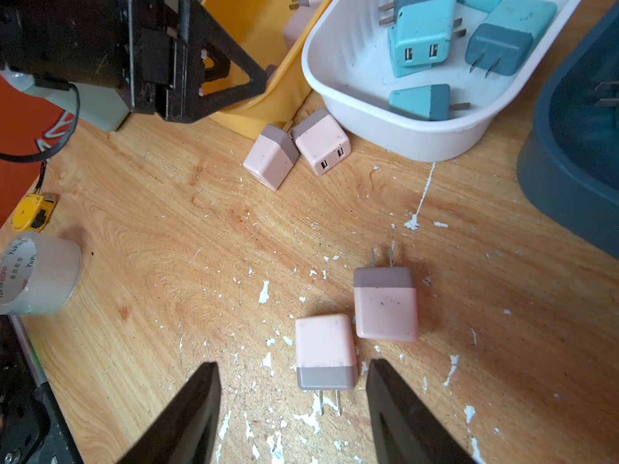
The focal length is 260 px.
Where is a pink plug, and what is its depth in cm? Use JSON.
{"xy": [320, 137], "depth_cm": 24.0}
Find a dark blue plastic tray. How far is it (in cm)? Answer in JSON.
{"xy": [599, 157], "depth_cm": 18.1}
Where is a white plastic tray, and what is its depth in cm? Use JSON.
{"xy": [346, 63], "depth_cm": 26.7}
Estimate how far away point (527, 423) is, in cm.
15.7
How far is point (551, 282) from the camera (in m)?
0.173
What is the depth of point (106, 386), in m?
0.272
